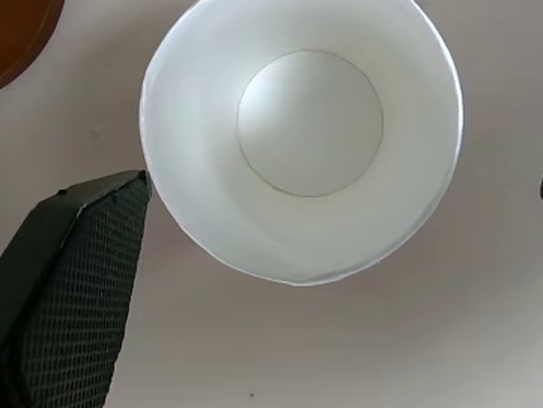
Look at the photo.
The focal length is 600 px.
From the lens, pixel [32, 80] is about 9 in away.
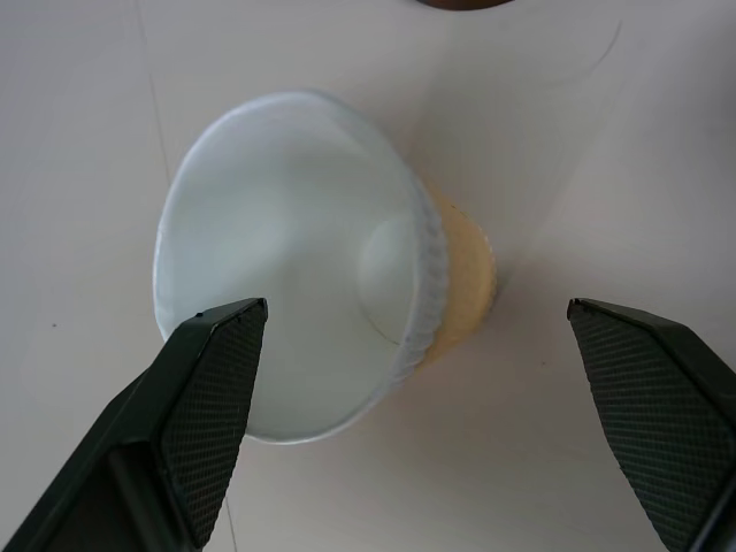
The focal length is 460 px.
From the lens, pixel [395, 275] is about 6 in away.
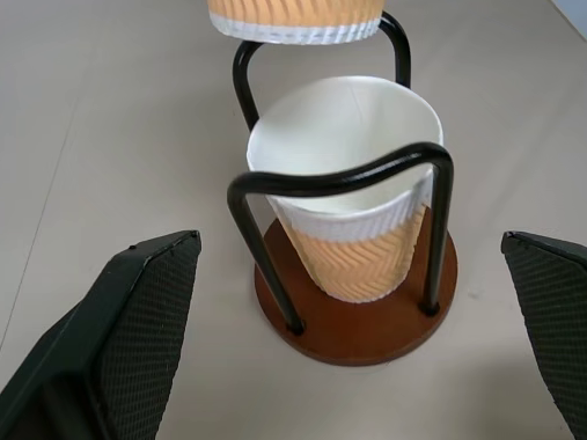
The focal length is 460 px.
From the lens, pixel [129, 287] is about 3 in away.
